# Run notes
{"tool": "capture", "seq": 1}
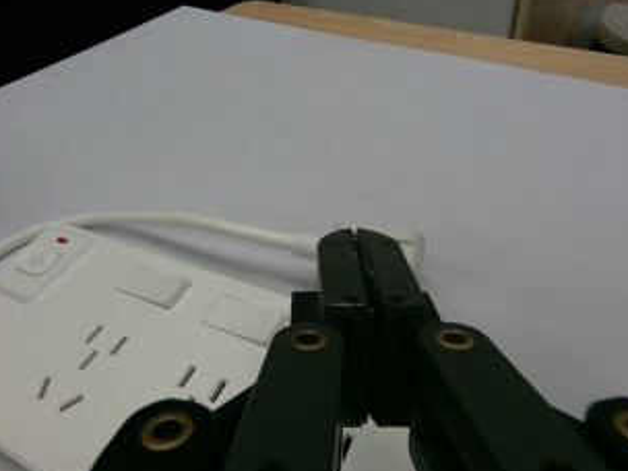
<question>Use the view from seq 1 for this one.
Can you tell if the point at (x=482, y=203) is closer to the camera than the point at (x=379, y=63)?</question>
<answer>yes</answer>
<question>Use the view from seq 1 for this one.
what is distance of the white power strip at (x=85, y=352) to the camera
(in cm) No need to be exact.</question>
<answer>16 cm</answer>
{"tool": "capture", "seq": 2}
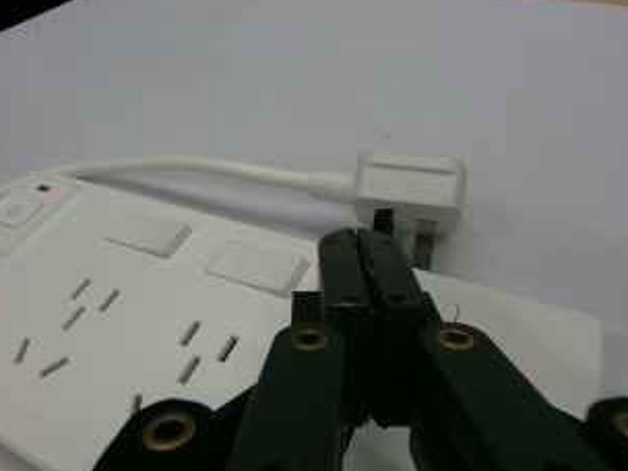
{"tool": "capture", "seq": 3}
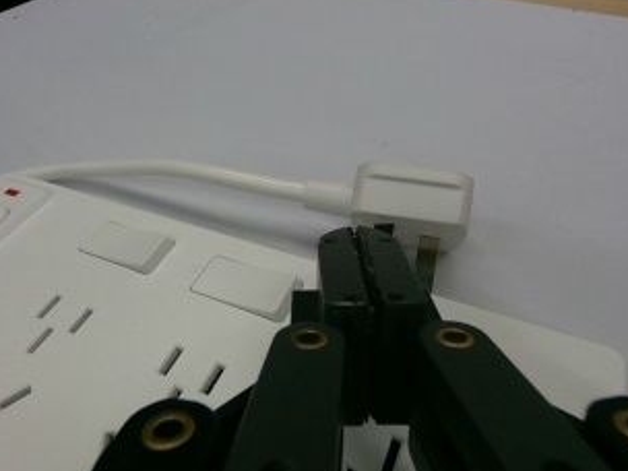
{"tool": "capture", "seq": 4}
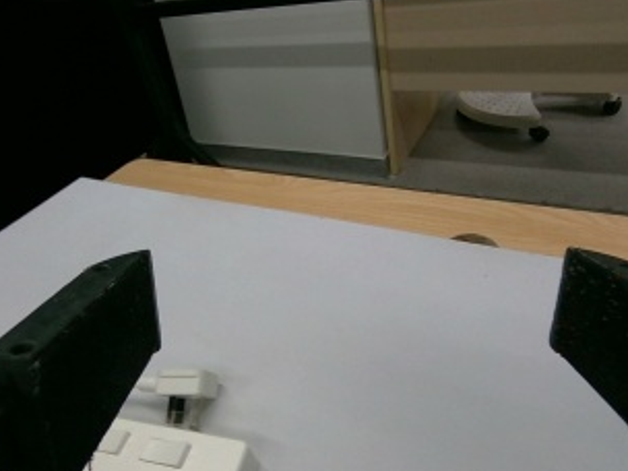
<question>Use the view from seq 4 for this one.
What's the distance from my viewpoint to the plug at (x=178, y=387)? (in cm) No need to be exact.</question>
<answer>29 cm</answer>
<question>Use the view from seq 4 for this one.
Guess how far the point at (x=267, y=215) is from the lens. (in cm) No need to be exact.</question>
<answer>49 cm</answer>
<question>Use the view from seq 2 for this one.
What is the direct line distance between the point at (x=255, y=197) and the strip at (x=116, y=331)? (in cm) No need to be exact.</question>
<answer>9 cm</answer>
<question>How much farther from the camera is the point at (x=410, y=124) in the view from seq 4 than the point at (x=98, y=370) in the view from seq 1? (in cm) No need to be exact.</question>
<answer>152 cm</answer>
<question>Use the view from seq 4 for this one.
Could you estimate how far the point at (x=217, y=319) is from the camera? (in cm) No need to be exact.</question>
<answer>38 cm</answer>
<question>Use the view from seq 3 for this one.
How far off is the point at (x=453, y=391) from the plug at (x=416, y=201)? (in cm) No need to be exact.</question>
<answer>8 cm</answer>
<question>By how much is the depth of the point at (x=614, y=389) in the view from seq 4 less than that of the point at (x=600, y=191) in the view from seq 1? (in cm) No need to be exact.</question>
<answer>14 cm</answer>
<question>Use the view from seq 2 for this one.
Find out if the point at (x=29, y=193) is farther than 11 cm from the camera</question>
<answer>yes</answer>
